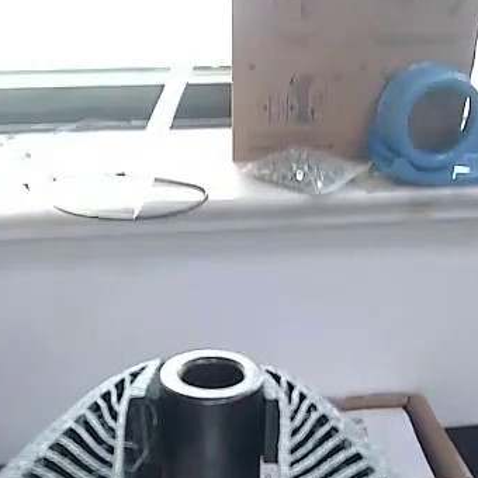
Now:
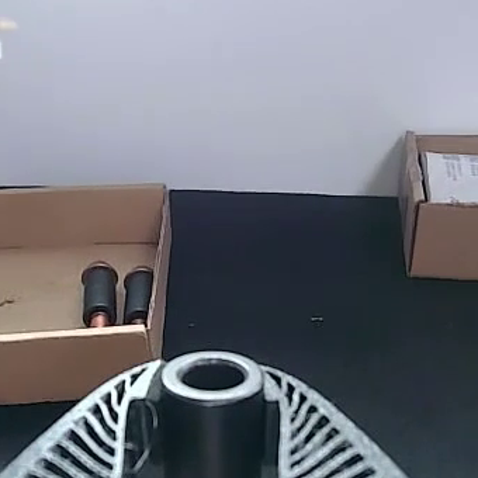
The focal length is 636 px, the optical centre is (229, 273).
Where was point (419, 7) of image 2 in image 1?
[230, 326]
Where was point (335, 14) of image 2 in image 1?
[170, 334]
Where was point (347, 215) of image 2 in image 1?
hidden
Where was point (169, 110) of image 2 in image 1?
[45, 403]
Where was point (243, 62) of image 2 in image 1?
[103, 367]
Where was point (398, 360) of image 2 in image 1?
out of view
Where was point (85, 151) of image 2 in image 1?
out of view
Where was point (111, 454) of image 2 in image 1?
on the gripper
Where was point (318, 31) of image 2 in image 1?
[159, 344]
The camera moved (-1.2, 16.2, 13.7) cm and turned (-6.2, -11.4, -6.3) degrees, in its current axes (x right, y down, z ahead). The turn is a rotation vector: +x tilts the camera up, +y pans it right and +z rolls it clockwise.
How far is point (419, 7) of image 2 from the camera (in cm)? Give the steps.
Same point in image 1: (230, 326)
Lens distortion: small
With the camera's turn undone = (230, 326) rotated by (6.2, 11.4, 6.3) degrees = (356, 264)
Shift in y = 264 - 7 = 257 px
Pixels from centre = 264 - 273 = -9 px
Depth = (focal length * move down - pixels from centre * move ahead) / shift = (636 * 16.2 - (-9) * 13.7) / 257 = (10303.2 - (-123.3)) / 257 = 10426.5 / 257 = 40.6 cm
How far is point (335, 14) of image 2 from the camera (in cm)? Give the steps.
Same point in image 1: (170, 334)
Lens distortion: small
With the camera's turn undone = (170, 334) rotated by (6.2, 11.4, 6.3) degrees = (294, 265)
Shift in y = 265 - 14 = 251 px
Pixels from centre = 265 - 273 = -8 px
Depth = (focal length * move down - pixels from centre * move ahead) / shift = (636 * 16.2 - (-8) * 13.7) / 251 = (10303.2 - (-109.6)) / 251 = 10412.8 / 251 = 41.5 cm
